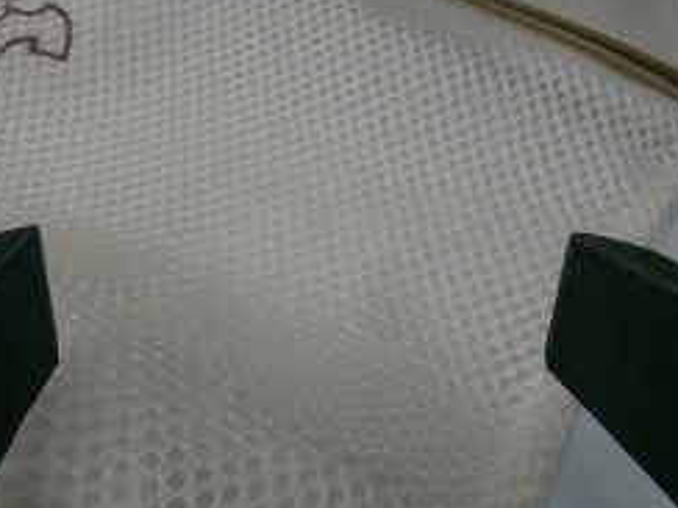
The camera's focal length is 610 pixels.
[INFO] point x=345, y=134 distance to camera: 6.8 in
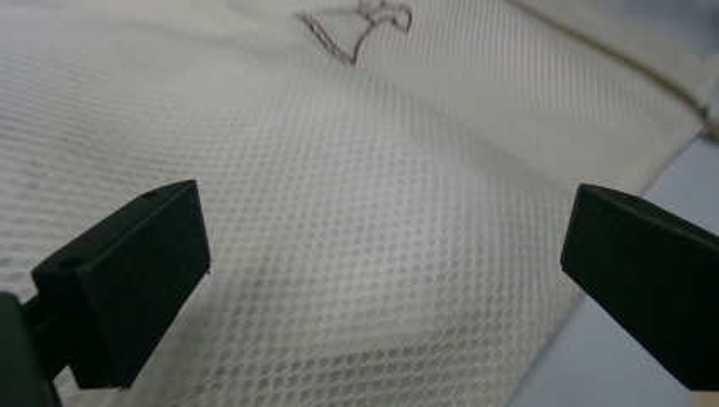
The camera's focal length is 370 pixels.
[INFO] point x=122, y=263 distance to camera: 2.5 in
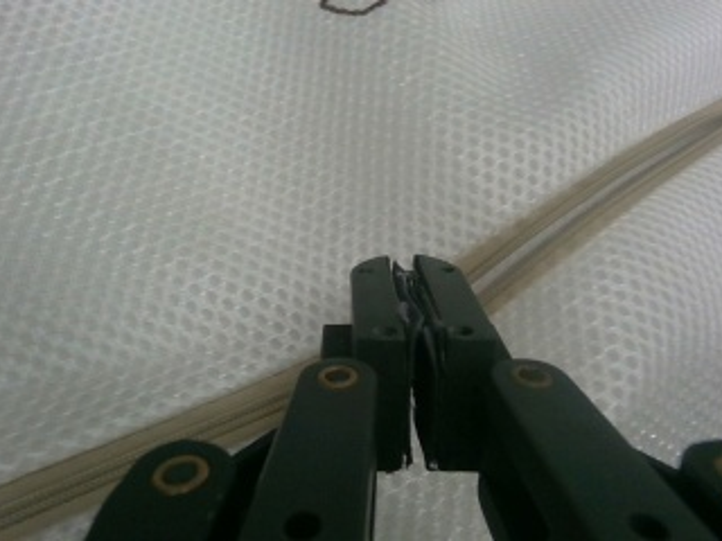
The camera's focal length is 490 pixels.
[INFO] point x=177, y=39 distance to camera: 5.5 in
